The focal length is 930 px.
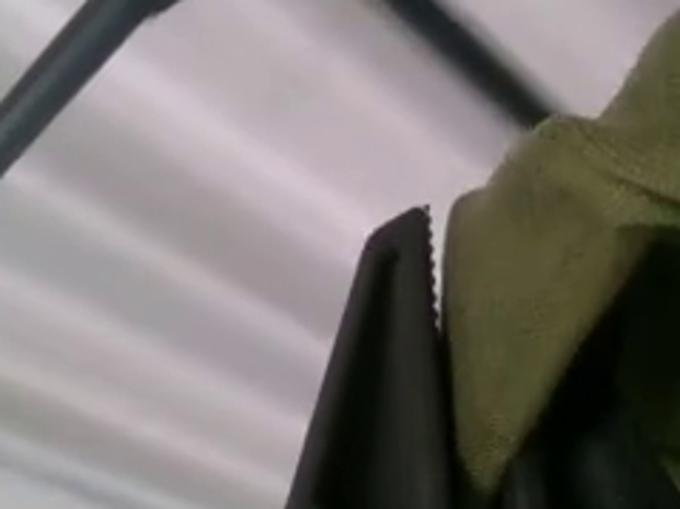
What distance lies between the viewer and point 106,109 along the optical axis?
1.157m

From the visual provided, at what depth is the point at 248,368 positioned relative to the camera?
1.491 metres

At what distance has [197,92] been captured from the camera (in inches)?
45.19

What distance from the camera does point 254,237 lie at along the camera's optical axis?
131.7 centimetres

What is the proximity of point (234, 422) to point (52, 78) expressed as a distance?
1236mm

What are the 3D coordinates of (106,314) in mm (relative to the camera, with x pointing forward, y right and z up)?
(1385, -347, -89)

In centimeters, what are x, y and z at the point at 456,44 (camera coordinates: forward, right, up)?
(38.8, 4.8, 8.8)

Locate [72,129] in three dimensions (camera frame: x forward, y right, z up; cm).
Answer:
(117.1, -33.6, 15.7)

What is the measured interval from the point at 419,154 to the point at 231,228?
0.939 feet

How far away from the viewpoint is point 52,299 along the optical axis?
1.359 meters

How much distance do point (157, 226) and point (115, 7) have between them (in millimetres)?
939

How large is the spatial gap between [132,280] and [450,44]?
102.6 centimetres

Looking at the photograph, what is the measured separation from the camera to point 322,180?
1253 mm

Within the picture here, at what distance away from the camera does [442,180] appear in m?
1.241

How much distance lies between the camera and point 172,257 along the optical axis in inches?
52.10

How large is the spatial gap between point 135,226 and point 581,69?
0.633 m

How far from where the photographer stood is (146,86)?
3.740ft
